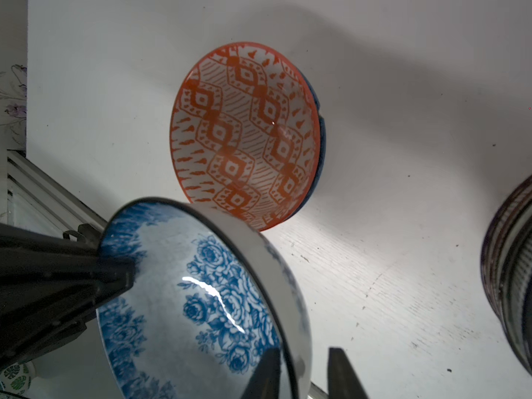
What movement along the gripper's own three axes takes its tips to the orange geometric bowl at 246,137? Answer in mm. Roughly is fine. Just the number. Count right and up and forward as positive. (-47, 51, 161)
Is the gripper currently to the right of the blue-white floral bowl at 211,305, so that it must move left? yep
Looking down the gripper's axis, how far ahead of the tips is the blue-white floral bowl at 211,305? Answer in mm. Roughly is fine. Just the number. 44
